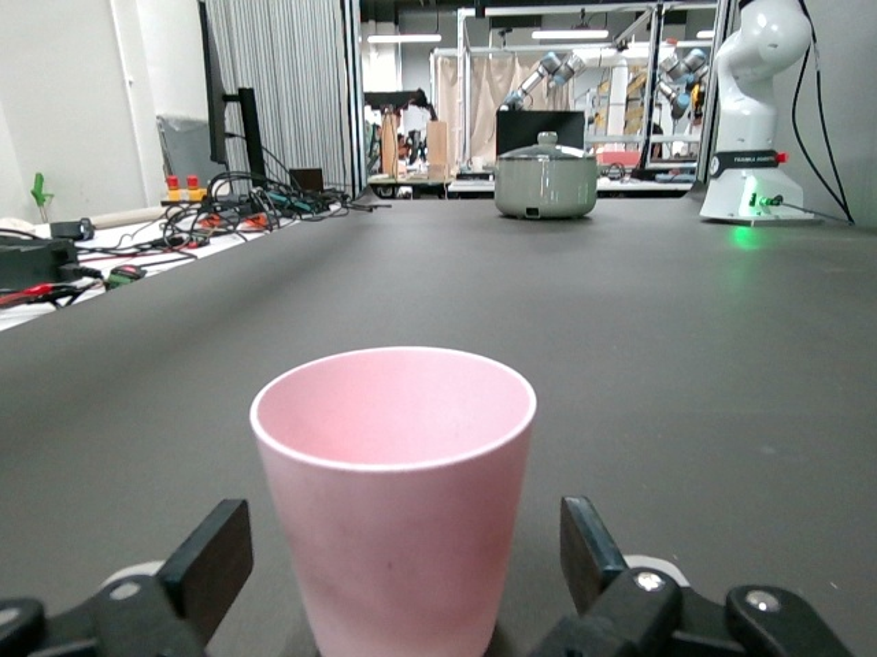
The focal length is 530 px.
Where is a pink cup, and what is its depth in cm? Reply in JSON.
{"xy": [393, 448], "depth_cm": 18.2}
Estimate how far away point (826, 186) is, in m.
1.059
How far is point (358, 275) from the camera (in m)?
0.683
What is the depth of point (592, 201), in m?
1.278
